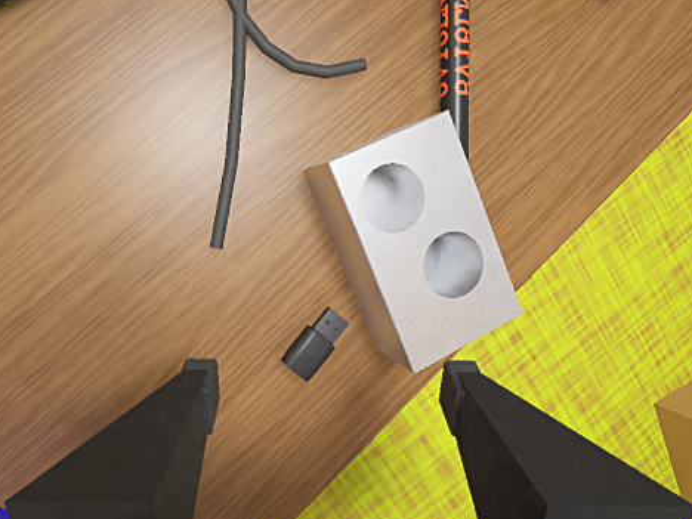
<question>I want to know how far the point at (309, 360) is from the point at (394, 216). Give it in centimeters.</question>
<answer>7.3 cm</answer>
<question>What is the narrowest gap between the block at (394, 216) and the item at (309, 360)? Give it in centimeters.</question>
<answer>0.9 cm</answer>
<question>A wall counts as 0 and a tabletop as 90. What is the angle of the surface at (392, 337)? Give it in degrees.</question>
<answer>1°</answer>
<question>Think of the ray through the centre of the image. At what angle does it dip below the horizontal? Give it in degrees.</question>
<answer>69°</answer>
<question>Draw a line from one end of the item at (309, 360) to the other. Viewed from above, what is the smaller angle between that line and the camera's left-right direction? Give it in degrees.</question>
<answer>49°</answer>
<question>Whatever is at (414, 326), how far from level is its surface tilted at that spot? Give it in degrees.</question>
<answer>0°</answer>
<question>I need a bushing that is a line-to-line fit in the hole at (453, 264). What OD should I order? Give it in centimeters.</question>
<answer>2.7 cm</answer>
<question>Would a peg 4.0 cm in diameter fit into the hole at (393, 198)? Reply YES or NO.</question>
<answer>NO</answer>
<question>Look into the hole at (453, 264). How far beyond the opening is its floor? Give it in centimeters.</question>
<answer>3.5 cm</answer>
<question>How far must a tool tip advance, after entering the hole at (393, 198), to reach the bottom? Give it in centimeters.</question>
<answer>2.6 cm</answer>
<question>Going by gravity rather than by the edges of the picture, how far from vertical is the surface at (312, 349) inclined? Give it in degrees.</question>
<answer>89°</answer>
